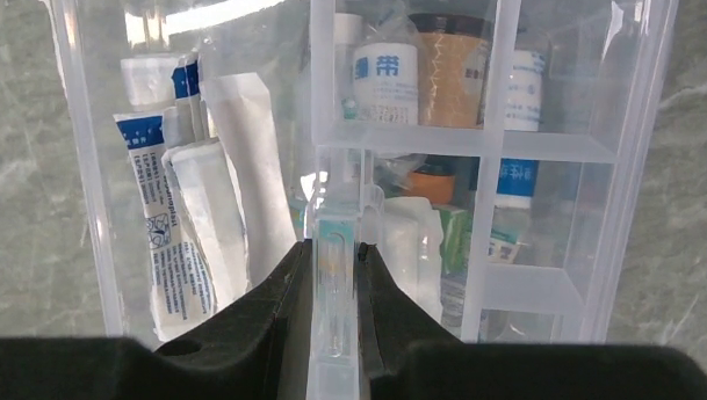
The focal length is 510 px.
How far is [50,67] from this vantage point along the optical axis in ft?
1.056

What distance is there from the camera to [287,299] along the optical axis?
97 millimetres

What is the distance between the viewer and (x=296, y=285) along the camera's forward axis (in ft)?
0.353

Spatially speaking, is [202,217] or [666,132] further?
[666,132]

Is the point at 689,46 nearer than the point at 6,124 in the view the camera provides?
Yes

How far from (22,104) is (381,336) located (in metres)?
0.346

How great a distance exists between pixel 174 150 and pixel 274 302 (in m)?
0.074

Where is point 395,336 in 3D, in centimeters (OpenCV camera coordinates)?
(0.7, 2.2, 8.0)

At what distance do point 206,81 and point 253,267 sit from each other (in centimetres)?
6.2

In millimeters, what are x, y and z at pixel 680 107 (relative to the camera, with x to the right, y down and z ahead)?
(188, -53, 285)

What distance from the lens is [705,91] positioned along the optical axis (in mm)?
282

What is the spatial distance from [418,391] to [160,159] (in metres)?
0.137

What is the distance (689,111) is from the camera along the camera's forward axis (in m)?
0.285

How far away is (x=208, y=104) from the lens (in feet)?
0.494

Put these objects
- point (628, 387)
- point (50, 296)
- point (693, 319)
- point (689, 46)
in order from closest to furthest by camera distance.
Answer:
point (628, 387) < point (689, 46) < point (693, 319) < point (50, 296)

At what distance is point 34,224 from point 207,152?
10.62 inches

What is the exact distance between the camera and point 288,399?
0.286 ft

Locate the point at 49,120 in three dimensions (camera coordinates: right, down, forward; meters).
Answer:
(-0.202, -0.053, 0.330)

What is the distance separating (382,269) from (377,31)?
6.01 inches

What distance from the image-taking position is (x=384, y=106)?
0.234 m

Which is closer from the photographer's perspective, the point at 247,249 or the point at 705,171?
the point at 247,249

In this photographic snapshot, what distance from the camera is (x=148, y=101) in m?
0.152

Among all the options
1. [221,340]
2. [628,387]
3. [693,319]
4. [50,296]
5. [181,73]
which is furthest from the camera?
[50,296]
